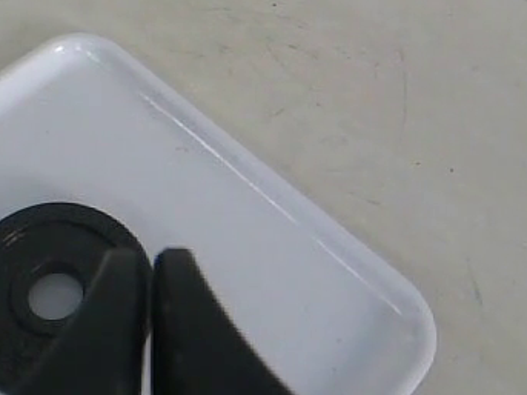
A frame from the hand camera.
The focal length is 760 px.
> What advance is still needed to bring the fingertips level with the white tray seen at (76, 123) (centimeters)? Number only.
29.4
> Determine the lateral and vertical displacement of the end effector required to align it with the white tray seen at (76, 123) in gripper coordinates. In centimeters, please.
left by 4.4 and down by 8.9
